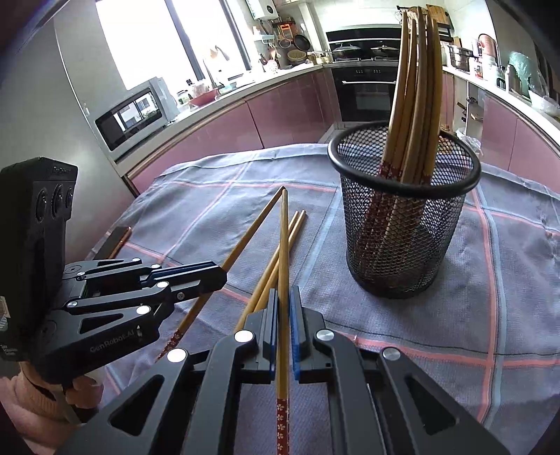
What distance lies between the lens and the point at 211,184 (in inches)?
13.21

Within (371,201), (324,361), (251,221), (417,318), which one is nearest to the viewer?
(324,361)

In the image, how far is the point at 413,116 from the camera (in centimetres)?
10.0

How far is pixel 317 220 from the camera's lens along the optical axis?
212 mm

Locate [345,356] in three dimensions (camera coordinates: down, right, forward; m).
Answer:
(0.041, 0.023, 0.067)

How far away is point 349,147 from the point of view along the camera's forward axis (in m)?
0.126

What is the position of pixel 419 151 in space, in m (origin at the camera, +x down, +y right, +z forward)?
(-0.057, 0.087, 0.106)

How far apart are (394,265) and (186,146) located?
0.842 metres

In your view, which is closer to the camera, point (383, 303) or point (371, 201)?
point (371, 201)

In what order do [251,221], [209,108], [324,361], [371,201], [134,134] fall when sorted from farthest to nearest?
[209,108]
[134,134]
[251,221]
[371,201]
[324,361]

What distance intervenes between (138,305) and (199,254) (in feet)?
0.450

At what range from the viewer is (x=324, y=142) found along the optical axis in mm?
1961

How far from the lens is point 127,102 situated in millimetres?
565

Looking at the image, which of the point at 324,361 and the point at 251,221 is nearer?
the point at 324,361

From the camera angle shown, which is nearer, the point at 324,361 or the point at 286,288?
the point at 324,361

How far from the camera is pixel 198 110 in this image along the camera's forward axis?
0.724 meters

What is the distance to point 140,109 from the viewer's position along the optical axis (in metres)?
0.628

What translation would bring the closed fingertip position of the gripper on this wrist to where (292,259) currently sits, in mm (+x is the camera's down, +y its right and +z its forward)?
(-21, 8, 59)

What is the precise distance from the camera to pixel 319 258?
181mm

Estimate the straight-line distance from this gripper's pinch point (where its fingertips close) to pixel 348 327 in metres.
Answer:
0.050

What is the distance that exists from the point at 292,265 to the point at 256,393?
109mm

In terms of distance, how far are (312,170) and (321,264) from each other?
0.145 meters

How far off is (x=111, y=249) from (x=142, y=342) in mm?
329

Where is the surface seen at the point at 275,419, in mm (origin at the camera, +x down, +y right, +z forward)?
(114, -3, 103)

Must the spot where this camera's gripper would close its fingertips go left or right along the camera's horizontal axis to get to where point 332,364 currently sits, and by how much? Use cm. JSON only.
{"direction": "right", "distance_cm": 1.7}

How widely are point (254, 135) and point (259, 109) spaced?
0.172m

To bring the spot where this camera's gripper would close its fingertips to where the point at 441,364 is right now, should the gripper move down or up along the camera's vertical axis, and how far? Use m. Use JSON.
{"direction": "down", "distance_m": 0.041}
